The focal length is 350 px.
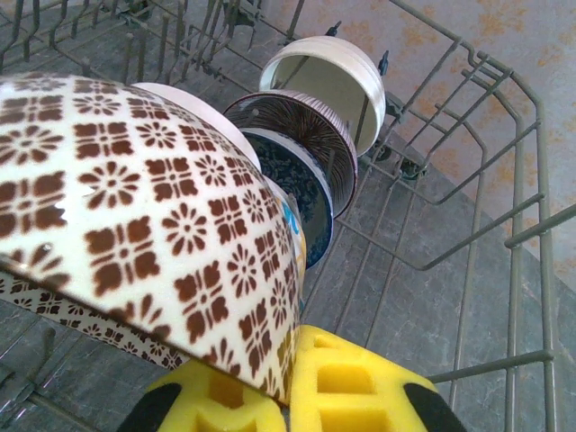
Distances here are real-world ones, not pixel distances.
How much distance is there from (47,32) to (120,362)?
0.33m

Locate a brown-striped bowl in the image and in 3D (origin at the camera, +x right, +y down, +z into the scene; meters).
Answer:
(310, 126), at (0.012, -0.053, 0.216)

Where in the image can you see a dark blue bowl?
[305,193]

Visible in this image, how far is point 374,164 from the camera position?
41.7 cm

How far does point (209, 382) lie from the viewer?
6.5cm

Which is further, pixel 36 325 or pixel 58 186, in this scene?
pixel 36 325

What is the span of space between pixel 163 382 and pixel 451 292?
1.138 feet

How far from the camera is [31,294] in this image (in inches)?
4.86

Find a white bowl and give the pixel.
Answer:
(328,81)

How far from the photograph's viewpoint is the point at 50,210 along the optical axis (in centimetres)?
4.2

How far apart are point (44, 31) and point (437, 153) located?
0.49 metres

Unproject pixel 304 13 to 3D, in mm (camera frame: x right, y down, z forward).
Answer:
(20, -312, 548)

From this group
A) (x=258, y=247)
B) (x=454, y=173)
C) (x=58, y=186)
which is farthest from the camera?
(x=454, y=173)

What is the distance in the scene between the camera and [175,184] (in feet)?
0.18

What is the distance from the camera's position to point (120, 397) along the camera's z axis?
0.21m

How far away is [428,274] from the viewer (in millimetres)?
356

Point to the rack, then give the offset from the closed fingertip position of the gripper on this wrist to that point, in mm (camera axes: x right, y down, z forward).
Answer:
[504,180], offset (283, -79, 372)

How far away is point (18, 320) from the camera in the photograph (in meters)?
0.22

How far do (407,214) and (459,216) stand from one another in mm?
86

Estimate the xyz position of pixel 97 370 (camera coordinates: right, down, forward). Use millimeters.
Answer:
(-121, 98, 217)

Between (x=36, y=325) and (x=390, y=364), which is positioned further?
(x=36, y=325)
